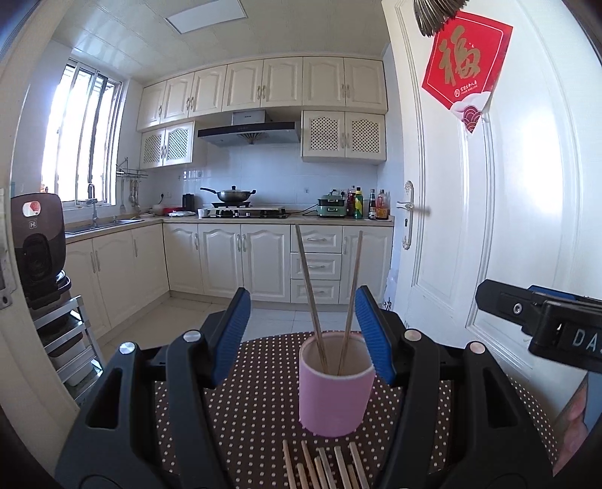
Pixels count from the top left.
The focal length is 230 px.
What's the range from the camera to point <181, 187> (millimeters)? roughly 2343 millimeters
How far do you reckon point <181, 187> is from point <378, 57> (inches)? roughly 97.2 inches
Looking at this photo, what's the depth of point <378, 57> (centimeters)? roughly 164.6 centimeters
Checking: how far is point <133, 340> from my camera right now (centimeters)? roughly 119.3 centimeters
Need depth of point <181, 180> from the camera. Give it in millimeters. roughly 2334 millimeters
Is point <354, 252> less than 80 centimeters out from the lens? no
